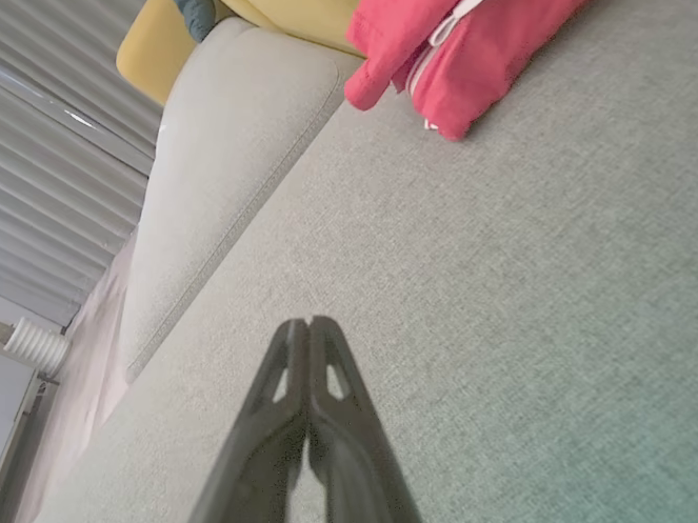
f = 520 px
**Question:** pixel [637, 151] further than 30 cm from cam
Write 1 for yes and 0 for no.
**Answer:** 0

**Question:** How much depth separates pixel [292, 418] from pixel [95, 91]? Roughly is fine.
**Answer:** 336 cm.

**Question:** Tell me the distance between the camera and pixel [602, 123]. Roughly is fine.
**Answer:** 19 cm.

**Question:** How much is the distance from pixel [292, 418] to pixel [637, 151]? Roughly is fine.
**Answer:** 15 cm.

